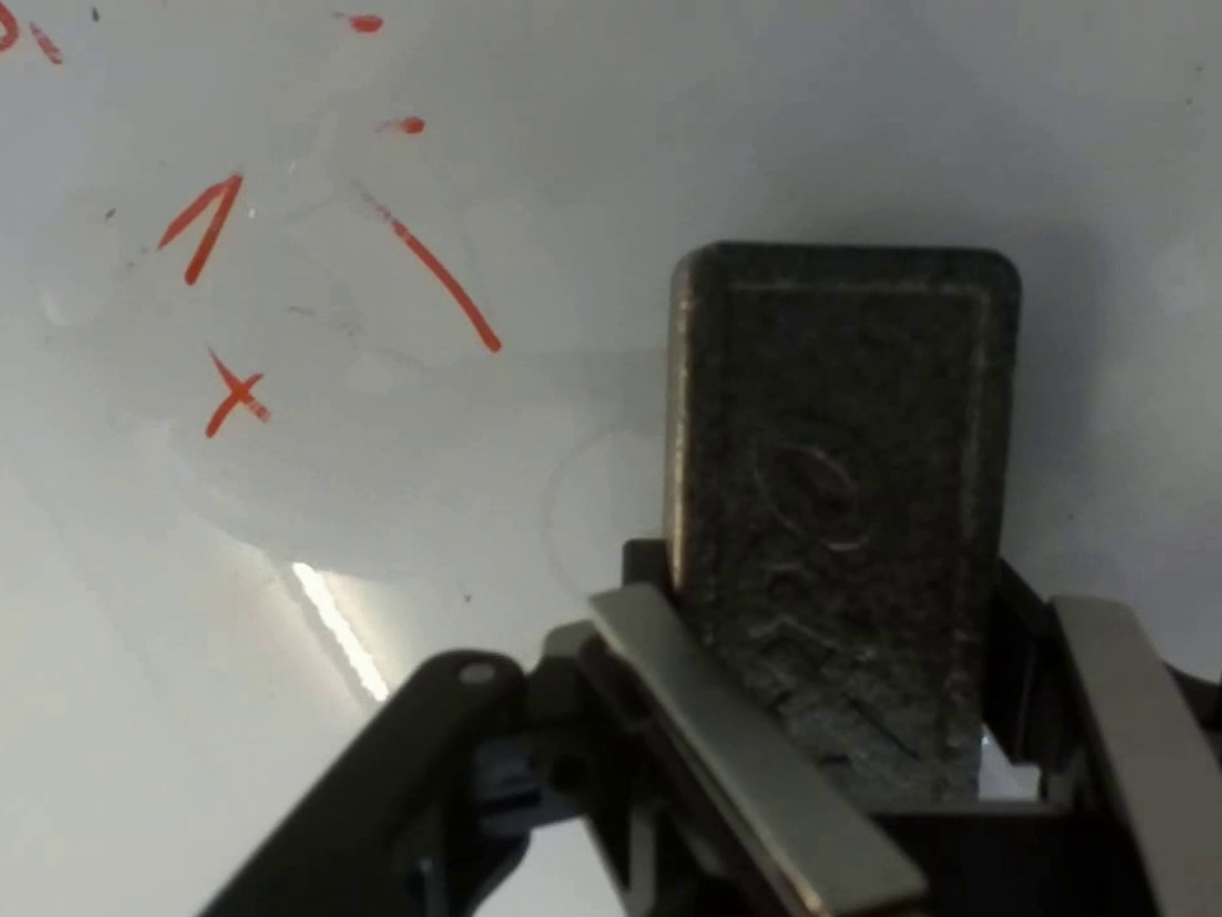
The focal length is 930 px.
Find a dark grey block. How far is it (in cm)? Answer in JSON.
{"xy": [842, 345], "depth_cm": 13.6}
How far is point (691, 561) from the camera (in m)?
0.140
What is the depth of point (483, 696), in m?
0.108
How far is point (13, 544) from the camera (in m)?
0.217
